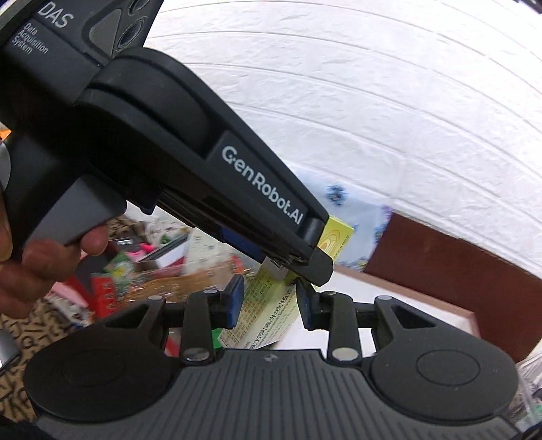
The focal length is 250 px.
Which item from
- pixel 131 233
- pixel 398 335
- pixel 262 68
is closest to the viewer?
pixel 398 335

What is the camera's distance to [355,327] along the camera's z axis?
69mm

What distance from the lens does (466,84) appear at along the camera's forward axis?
279mm

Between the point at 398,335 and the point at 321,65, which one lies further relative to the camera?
the point at 321,65

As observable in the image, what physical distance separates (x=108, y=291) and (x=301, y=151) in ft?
1.28

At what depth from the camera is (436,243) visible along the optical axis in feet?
1.16

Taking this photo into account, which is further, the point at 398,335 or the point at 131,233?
the point at 131,233

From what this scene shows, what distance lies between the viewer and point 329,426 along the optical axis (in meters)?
0.03

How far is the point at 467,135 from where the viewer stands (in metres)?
0.31

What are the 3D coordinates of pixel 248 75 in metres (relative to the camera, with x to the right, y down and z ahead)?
(-0.047, -0.284, 0.428)

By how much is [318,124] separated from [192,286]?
0.34 metres

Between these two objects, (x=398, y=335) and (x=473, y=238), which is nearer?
(x=398, y=335)

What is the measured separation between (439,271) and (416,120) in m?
0.26

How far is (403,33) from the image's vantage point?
0.971 ft

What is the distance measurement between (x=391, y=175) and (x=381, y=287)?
0.643 feet

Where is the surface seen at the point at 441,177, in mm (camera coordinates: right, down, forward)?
(282, -75, 350)

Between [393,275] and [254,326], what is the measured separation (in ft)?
1.14

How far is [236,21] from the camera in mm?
398

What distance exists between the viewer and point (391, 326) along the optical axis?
0.07 m

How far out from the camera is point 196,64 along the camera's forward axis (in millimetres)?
460

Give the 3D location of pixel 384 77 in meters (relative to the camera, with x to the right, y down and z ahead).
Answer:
(0.186, -0.241, 0.339)

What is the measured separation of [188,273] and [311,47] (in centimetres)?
44.5

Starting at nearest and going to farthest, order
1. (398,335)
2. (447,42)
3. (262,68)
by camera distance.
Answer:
(398,335), (447,42), (262,68)
